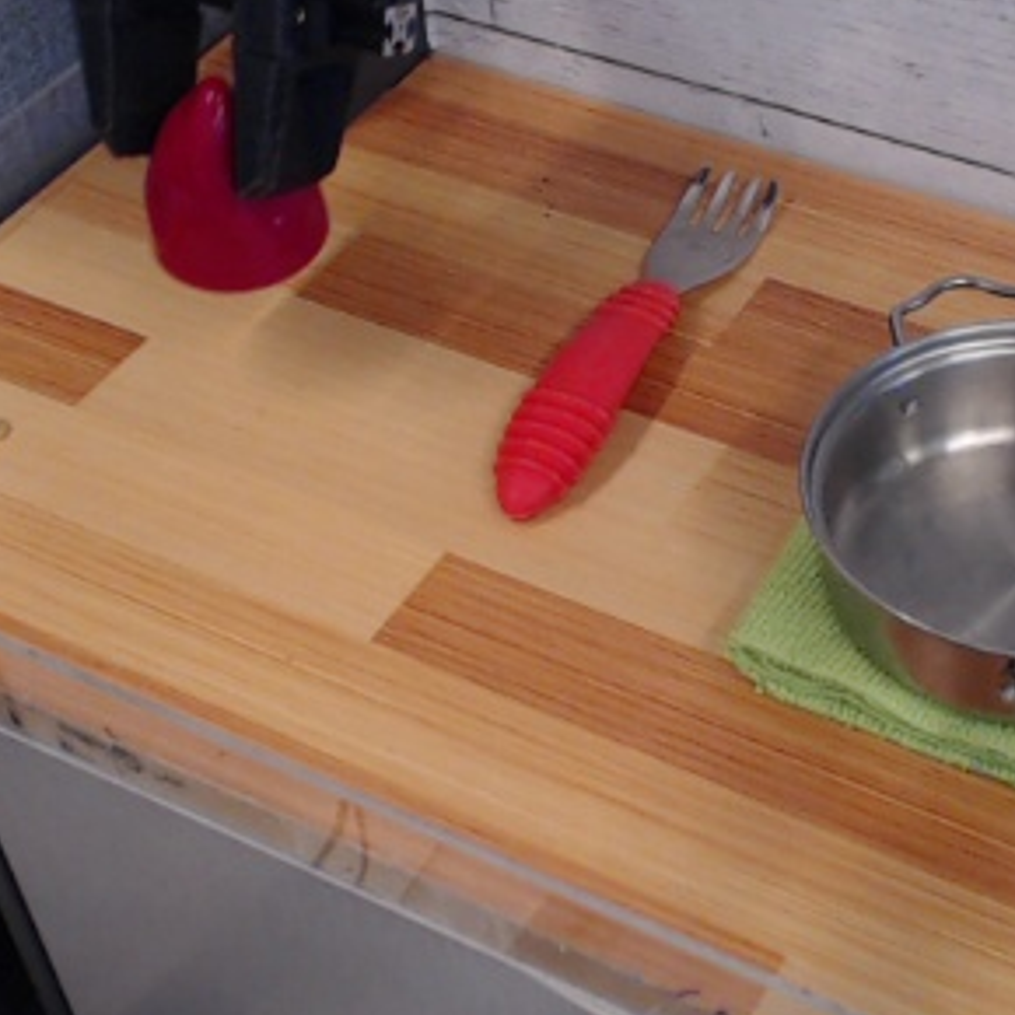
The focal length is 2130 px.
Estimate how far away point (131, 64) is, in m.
0.480
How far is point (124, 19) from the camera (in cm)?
47.4
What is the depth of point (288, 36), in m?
0.446
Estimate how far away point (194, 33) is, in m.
0.494
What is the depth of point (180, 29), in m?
0.490
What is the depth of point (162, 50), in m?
0.487
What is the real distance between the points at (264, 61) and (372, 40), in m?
0.024
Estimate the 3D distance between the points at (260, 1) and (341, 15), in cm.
1.7
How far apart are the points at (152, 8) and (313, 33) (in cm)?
5.2
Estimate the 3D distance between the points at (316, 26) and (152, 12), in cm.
5.2
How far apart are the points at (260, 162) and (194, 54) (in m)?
0.052
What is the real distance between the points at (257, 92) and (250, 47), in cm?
1.0
